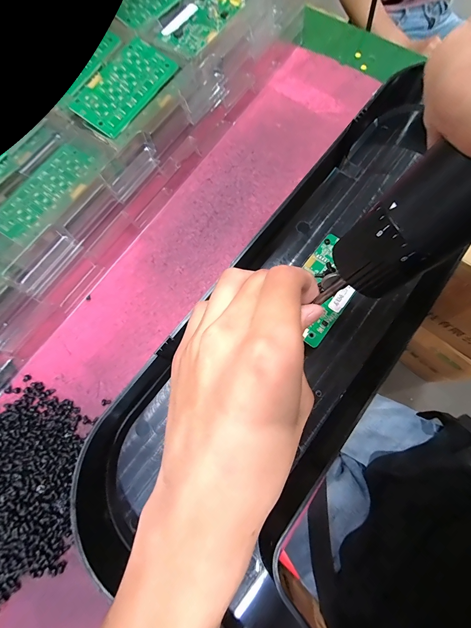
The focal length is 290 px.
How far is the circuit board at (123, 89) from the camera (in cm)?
25.4
